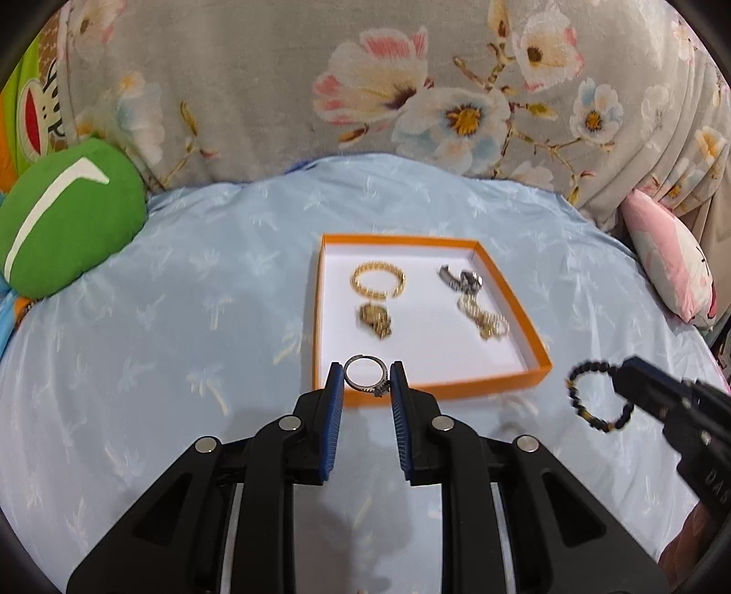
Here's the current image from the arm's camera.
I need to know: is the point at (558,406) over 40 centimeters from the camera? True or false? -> false
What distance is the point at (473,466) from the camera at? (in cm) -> 5.8 centimeters
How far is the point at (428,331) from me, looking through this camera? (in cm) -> 27.1 centimeters
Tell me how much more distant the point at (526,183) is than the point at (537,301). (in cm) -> 19.1 centimeters
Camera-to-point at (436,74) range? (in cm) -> 33.1 centimeters
